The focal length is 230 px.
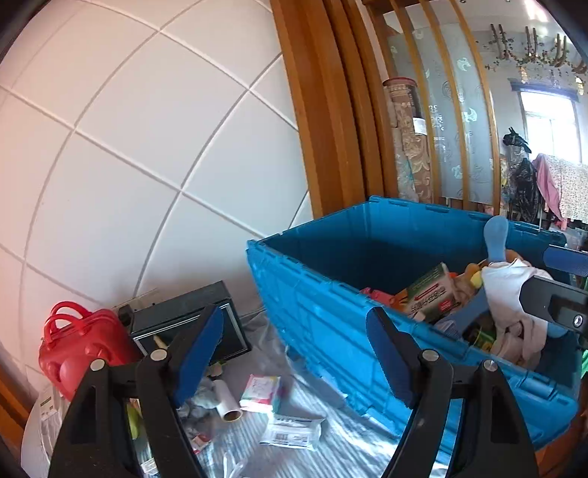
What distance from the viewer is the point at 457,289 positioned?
310 millimetres

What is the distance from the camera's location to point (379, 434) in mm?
278

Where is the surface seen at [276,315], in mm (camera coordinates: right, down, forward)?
(-36, 153, 446)

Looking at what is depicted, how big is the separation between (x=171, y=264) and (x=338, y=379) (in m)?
0.569

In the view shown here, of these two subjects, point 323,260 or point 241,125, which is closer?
point 323,260

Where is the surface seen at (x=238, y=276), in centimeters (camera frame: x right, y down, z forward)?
(-19.0, 13.0, 77.6)

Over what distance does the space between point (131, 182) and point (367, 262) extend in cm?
72.2

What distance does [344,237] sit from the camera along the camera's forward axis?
60.0 cm

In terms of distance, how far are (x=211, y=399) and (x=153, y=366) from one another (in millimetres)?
418

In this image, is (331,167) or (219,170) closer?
(219,170)

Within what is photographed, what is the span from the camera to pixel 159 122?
528mm

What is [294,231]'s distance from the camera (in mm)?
518

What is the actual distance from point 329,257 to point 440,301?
0.305 metres

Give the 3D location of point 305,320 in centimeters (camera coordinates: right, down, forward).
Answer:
(1.6, 11.6, 31.8)

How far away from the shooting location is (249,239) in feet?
2.551

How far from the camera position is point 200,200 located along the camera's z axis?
65.6cm

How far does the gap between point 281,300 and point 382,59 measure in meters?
1.564

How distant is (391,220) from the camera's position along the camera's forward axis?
586mm

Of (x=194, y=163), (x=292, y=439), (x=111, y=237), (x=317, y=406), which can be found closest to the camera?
(x=292, y=439)

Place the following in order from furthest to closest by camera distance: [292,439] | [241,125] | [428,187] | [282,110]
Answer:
[428,187], [282,110], [241,125], [292,439]

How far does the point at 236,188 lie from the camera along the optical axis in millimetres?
718

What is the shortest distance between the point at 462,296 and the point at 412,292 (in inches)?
4.24

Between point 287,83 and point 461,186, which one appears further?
point 461,186
